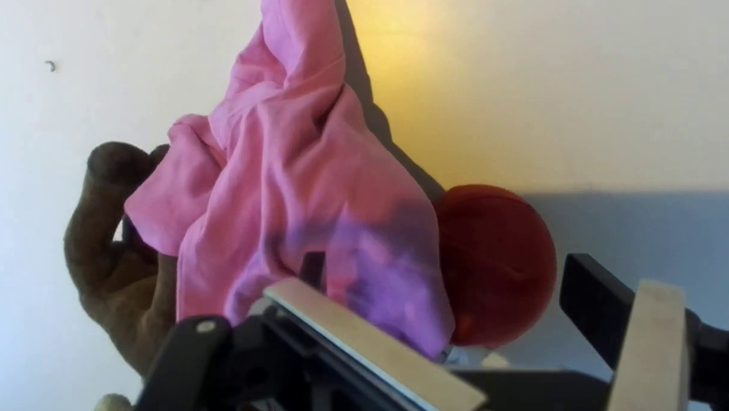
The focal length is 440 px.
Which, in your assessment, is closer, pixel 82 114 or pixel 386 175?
pixel 386 175

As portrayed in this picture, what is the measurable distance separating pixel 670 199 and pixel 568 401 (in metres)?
0.182

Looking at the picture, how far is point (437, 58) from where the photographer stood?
233 mm

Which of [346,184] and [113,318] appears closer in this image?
[346,184]

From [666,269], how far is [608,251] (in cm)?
2.9

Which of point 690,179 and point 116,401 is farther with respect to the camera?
point 116,401

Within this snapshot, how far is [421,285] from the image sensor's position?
0.596ft

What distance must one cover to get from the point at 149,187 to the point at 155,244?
3.1 centimetres

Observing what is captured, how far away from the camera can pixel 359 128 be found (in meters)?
0.202

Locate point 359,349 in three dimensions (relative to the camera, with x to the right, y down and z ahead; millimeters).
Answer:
(-1, 29, 88)

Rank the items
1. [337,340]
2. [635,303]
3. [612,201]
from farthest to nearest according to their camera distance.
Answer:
[612,201] > [635,303] > [337,340]

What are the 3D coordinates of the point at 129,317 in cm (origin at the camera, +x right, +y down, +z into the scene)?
(-13.5, 6.4, 25.5)

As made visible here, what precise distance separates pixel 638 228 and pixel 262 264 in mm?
189

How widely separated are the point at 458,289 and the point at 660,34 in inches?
6.01

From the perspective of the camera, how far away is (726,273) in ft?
0.731

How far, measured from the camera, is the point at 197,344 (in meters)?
0.094

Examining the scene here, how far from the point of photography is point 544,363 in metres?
0.255

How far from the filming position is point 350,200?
0.182 metres

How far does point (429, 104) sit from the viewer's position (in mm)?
239

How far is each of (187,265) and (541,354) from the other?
0.654 feet

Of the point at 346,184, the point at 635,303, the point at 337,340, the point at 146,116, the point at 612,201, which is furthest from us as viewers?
the point at 146,116

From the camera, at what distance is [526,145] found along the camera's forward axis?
23.2cm

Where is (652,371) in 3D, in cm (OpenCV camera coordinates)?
(5.5, 3.2, 8.5)
